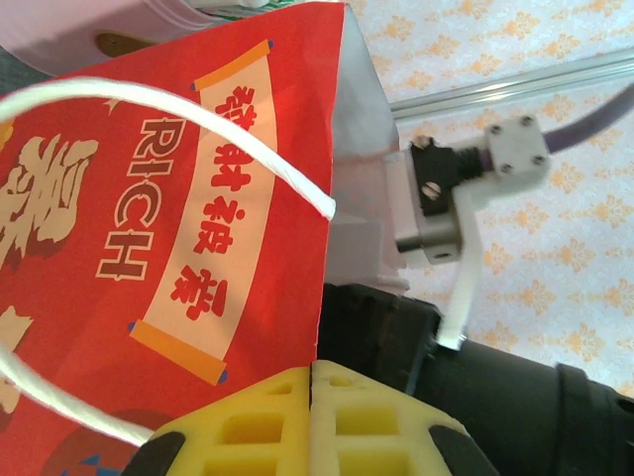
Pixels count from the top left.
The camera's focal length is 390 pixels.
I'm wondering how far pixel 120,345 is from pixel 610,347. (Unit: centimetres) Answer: 70.7
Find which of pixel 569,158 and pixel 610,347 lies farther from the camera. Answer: pixel 569,158
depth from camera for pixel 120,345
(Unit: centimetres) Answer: 12.9
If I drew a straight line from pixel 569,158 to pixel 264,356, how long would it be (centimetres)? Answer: 77.0
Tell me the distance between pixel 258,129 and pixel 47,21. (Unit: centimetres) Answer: 22.4
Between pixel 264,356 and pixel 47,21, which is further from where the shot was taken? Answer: pixel 47,21
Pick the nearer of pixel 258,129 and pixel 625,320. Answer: pixel 258,129
